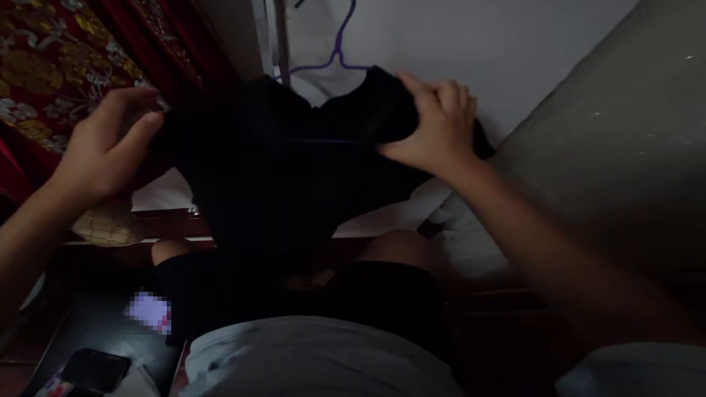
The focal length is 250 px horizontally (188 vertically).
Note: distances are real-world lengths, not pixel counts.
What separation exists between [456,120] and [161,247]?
0.68 m

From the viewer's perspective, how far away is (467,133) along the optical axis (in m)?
0.36

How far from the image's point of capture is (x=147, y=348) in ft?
1.53

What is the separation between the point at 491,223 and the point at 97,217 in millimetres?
648

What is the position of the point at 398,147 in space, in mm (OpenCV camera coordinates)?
(51, -84, 348)

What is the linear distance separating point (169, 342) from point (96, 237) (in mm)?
375

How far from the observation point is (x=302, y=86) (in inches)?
16.26

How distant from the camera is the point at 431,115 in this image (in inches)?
12.81

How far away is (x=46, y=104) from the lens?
0.480ft

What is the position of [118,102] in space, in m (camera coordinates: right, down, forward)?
(-0.192, -0.112, 0.152)

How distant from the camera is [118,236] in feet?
1.40

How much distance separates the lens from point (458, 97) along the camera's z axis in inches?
13.37

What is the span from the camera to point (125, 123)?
0.538 feet

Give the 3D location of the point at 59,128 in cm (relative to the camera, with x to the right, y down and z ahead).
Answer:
(-29.9, -10.1, 16.4)

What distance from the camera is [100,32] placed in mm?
181
